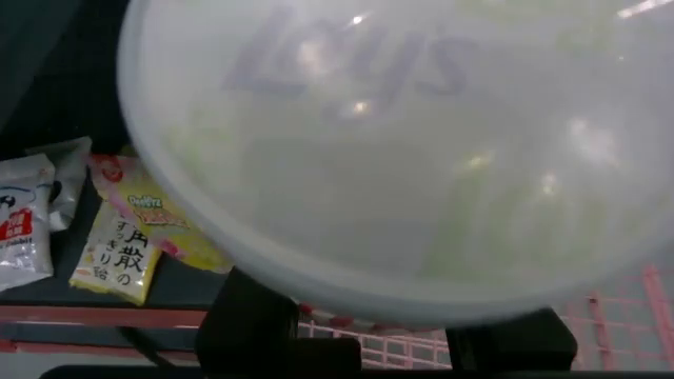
How much extra distance from the camera does pixel (47, 142) have compared with pixel (204, 303)? Give it in cm. A rough figure will do.

16

Report the depth value at pixel (102, 303). Give it in cm. A rough figure will do.

51

Distance of pixel (117, 168) from the lens? Give it in cm. A rough figure will do.

38

